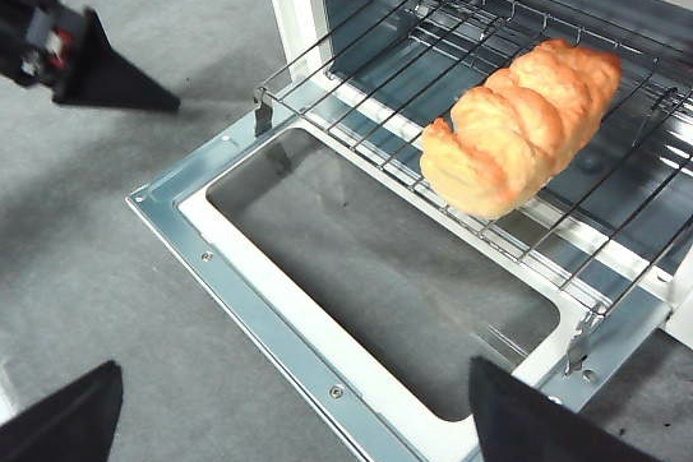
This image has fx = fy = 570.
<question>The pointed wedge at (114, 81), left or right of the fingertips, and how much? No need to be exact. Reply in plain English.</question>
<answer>Lining my fingers up with the pointed wedge at (114, 81) takes a sideways move of 12 centimeters left.</answer>
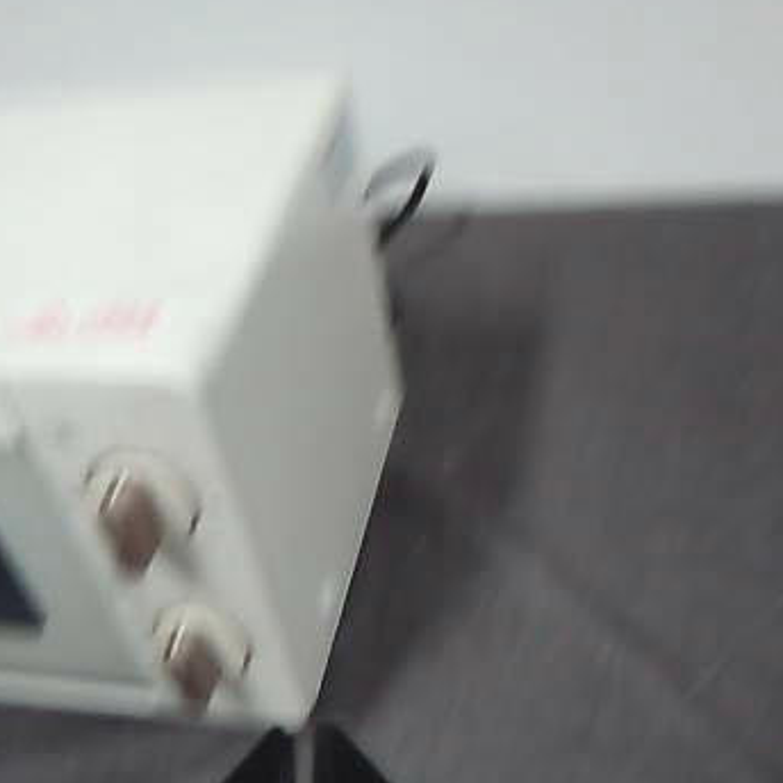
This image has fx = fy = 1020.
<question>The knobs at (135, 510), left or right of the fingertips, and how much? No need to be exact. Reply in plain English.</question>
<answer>Lining my fingers up with the knobs at (135, 510) takes a sideways move of 5 centimeters left.</answer>
